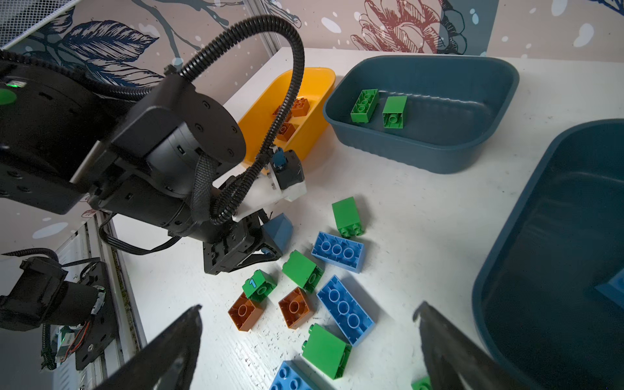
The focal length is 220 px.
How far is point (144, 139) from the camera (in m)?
0.14
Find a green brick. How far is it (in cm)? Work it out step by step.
Position in the image: (300, 268)
Opposite edges: (287, 261), (318, 282)
Size in pixels = √((318 - 287)² + (282 - 261)²) = 37 px
Physical size ≈ 4.8 cm
Distance from the camera = focal length · physical size / size in pixels = 220 · 4.8 / 37 = 28.5 cm
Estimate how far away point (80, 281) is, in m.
0.47
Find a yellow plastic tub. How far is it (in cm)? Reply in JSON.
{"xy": [319, 77], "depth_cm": 46.0}
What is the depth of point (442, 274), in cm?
24.6
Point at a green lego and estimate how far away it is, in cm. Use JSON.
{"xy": [326, 350], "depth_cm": 22.2}
